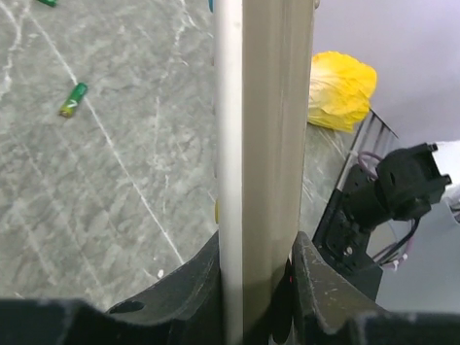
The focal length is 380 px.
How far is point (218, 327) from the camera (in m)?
0.10
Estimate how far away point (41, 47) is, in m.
0.39
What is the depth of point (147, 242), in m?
0.36
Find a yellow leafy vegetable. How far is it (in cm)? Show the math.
Position in the image: (343, 83)
Edges: (334, 129), (347, 55)
Apparent size = sqrt((347 - 334)^2 + (129 - 55)^2) = 75 px
True size ≈ 11.7 cm
Distance from the camera = focal length * true size / apparent size = 380 * 11.7 / 75 = 59.3 cm
